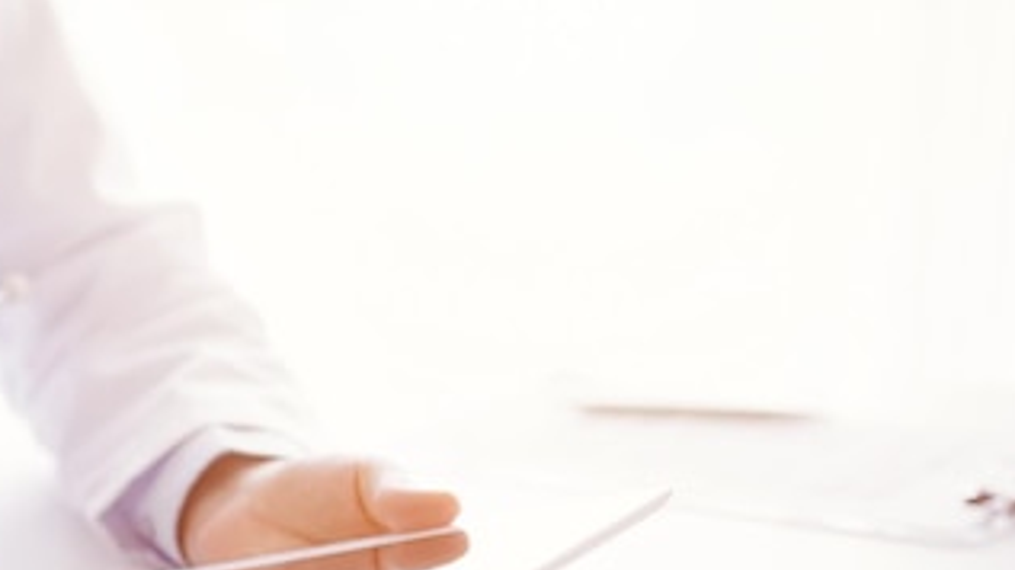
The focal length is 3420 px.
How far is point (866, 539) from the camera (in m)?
1.356
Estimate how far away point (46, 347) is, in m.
1.619
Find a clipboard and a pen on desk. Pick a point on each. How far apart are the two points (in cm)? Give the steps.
Clipboard: pixel (827, 469), depth ≈ 144.6 cm
Pen on desk: pixel (696, 411), depth ≈ 155.4 cm
Difference across the image ≈ 5.0 cm
Depth difference = 155.4 − 144.6 = 10.8 cm
Total distance = √(difference across the image² + depth difference²) = √(5.0² + 10.8²) = 11.9 cm
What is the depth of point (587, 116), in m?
2.041
